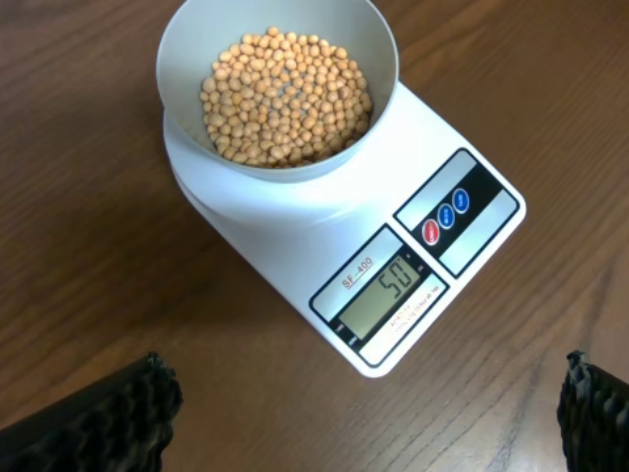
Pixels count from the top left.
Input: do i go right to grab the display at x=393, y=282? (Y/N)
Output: Y
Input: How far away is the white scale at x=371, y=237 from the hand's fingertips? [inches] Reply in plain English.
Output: The distance separating the white scale at x=371, y=237 from the fingertips is 6.5 in.
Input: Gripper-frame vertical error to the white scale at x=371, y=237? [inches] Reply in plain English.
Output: The up/down move of the end effector in its own frame that lines it up with the white scale at x=371, y=237 is 1.6 in down.
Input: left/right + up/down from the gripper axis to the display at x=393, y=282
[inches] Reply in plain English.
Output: To line the gripper up with the display at x=393, y=282 in its own frame, it should move 0.5 in right and 2.5 in down.
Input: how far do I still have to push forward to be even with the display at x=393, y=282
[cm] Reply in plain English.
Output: In the pointing direction, the distance still to close between the jaws and the display at x=393, y=282 is 14.6 cm.
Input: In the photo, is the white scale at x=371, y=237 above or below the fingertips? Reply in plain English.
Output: The white scale at x=371, y=237 appears above the fingertips in the photo.
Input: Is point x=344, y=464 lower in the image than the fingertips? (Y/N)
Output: Y.
